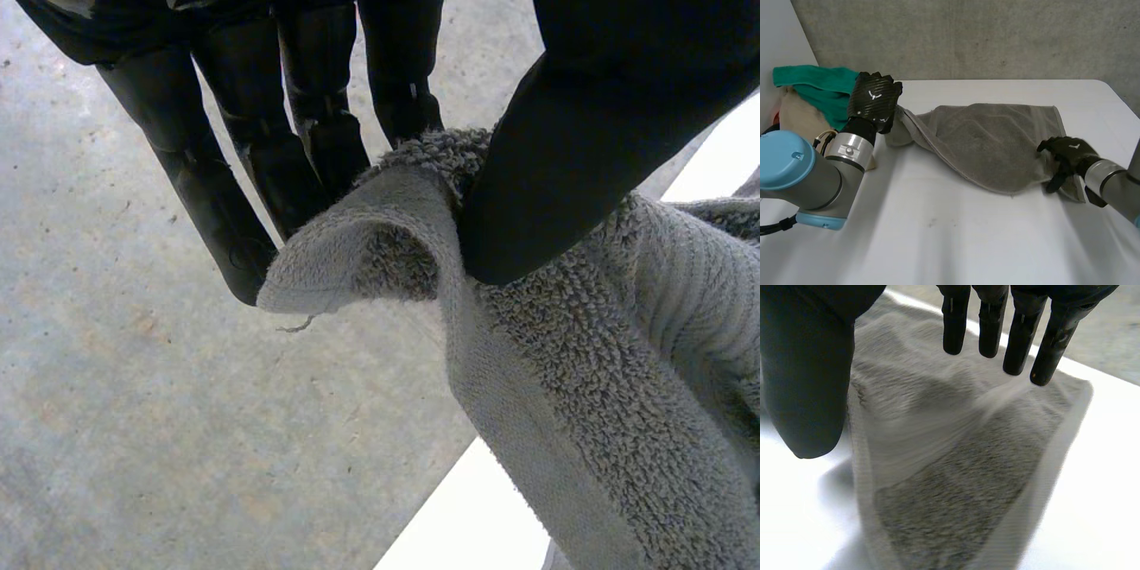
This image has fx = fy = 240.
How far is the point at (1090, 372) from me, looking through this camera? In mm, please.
About 509 mm.
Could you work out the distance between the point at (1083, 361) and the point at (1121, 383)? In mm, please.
About 101 mm.
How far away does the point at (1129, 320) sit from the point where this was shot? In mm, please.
About 485 mm.
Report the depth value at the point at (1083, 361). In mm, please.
About 556 mm.
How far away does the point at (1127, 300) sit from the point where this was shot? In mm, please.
About 476 mm.
